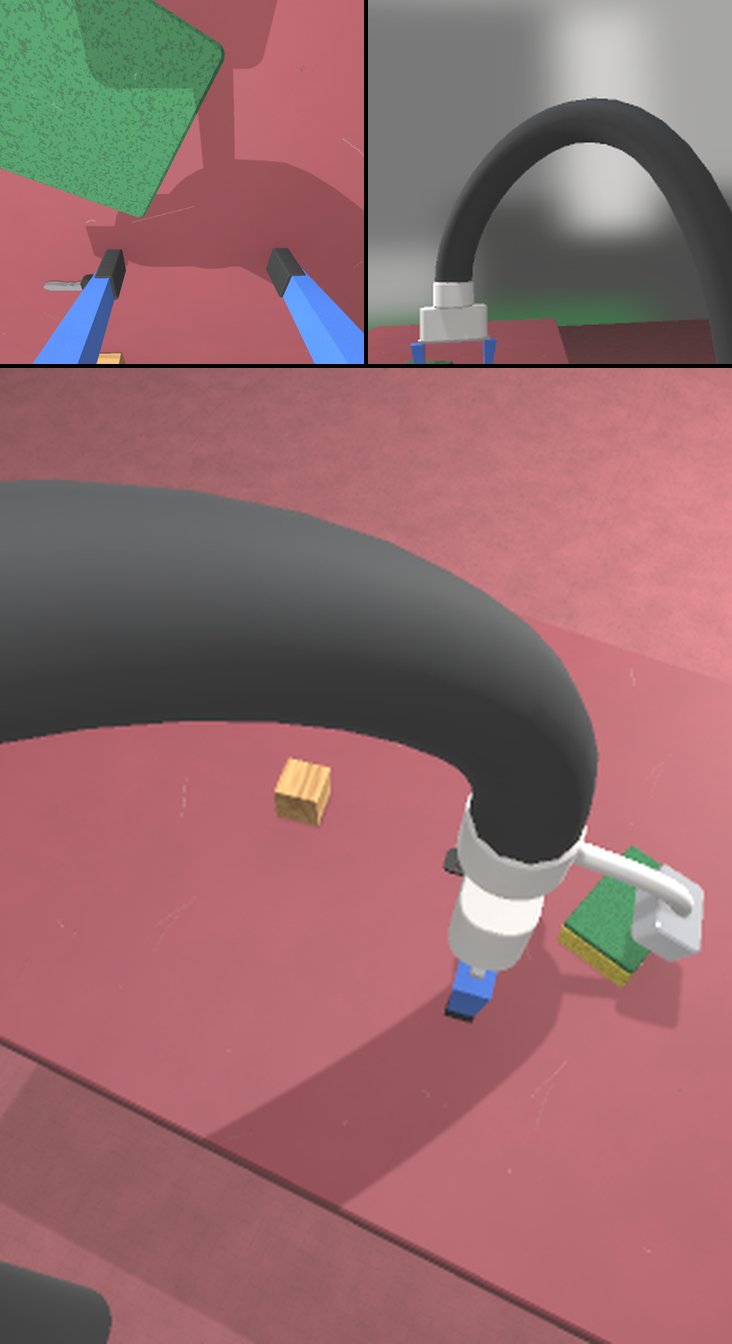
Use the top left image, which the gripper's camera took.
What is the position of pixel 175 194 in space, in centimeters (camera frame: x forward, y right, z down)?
(9.9, -0.3, 0.6)

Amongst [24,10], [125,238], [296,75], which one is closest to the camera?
[24,10]

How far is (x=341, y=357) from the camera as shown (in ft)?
0.231

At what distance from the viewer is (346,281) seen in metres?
0.138

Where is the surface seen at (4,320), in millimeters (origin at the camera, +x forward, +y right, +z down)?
(157, -150, 116)

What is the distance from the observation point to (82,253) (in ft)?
0.393

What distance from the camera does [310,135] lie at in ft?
0.278

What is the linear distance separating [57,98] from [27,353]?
269 millimetres

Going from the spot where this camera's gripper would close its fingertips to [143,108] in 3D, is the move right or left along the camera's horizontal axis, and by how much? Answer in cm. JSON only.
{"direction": "left", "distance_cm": 2.0}

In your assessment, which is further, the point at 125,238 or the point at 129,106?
the point at 125,238

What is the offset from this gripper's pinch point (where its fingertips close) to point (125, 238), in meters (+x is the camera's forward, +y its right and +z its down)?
(-0.006, -0.045, -0.016)

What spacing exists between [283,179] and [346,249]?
2.99 inches

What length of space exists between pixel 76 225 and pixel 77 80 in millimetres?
88

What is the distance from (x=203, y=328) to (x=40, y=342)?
15.5 centimetres

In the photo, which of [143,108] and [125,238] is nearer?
[143,108]

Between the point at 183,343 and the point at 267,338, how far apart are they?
3.21 inches

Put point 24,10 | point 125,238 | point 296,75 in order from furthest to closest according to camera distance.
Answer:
point 125,238 > point 296,75 > point 24,10

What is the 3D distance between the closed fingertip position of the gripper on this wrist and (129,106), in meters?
0.102

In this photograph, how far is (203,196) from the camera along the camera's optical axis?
10.0cm

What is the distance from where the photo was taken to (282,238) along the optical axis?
0.380 ft

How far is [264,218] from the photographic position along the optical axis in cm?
10.8

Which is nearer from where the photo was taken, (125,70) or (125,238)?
(125,70)

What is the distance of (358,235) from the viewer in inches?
4.56

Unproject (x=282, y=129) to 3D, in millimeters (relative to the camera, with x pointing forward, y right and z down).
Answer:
(83, 45, -24)

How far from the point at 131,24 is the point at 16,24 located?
25mm

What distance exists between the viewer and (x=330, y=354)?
0.075 m
